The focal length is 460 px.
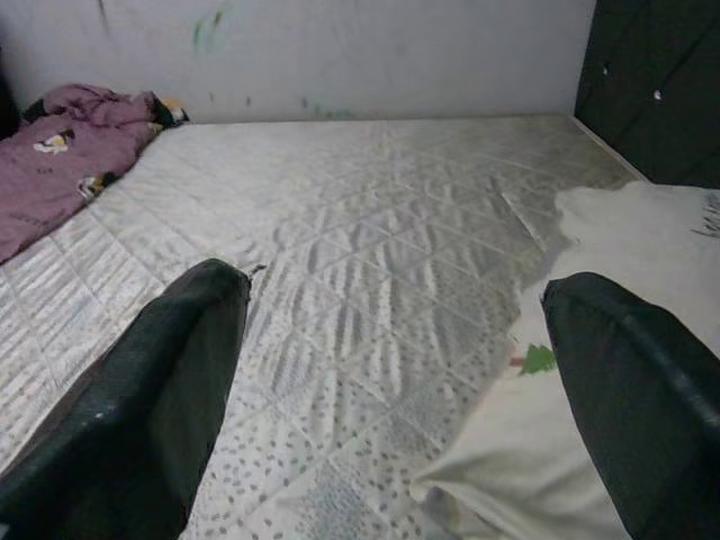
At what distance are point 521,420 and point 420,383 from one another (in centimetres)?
17.8

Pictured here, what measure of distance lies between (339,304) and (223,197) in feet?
1.571

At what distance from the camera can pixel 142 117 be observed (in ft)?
4.509

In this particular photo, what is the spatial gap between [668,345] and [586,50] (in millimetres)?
1478

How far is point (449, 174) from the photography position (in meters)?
1.067

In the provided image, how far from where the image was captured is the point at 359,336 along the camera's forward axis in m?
0.636

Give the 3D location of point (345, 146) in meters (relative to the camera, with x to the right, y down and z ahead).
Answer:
(-0.035, -0.330, 1.249)

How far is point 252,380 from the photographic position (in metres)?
0.579

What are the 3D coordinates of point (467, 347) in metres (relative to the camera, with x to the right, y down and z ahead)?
(0.145, 0.106, 0.611)

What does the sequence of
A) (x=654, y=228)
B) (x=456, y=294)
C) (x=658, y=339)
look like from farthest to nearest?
(x=456, y=294), (x=654, y=228), (x=658, y=339)

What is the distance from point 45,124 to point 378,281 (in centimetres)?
123.7

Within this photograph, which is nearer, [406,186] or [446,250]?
[446,250]

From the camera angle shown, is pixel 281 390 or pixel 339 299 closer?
pixel 281 390

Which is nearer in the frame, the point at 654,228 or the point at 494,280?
the point at 654,228

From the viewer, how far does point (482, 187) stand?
101.0 centimetres

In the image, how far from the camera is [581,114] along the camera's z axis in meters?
1.310

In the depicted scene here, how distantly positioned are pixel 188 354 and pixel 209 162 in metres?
1.228

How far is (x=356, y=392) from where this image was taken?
0.557 meters

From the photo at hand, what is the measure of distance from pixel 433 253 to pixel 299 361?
0.323m

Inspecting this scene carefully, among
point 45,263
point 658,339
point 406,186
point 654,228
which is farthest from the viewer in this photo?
point 406,186

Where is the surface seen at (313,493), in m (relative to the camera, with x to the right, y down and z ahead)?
(-0.045, 0.224, 0.455)

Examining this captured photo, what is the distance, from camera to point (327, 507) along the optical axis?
1.451 ft

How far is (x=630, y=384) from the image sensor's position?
0.241 ft
